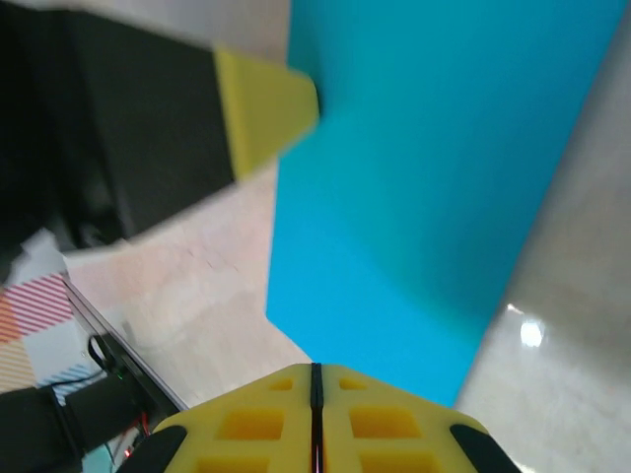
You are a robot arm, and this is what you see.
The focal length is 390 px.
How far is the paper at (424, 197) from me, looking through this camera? 11.0 cm
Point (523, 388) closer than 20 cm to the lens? yes
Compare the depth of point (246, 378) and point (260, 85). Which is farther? point (246, 378)
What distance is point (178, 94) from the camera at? 9.6 cm
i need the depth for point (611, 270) 8.2 cm
